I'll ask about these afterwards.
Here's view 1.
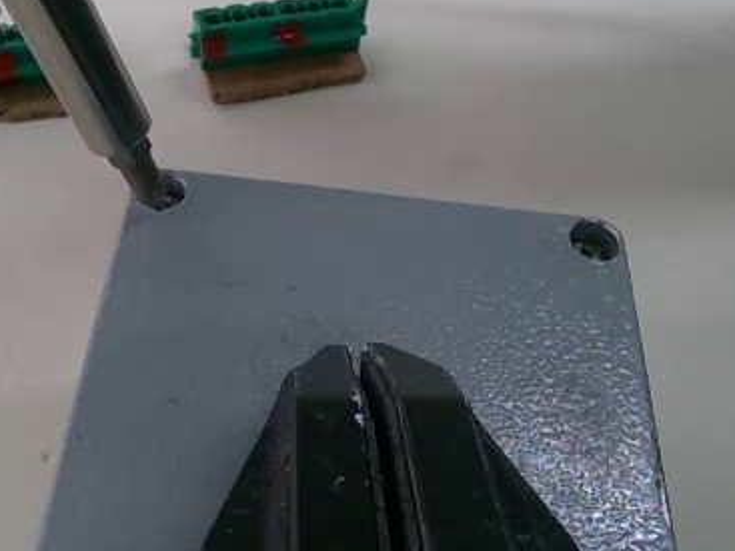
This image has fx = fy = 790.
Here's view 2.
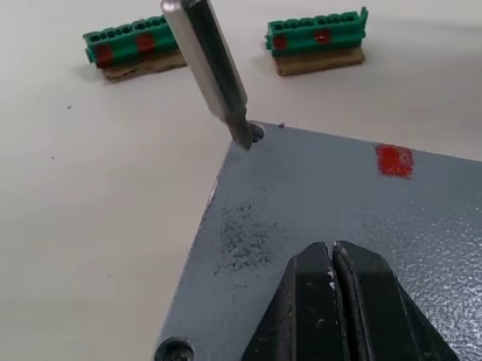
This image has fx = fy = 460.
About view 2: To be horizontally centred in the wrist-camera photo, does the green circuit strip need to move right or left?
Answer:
left
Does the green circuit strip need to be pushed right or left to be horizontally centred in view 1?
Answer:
right
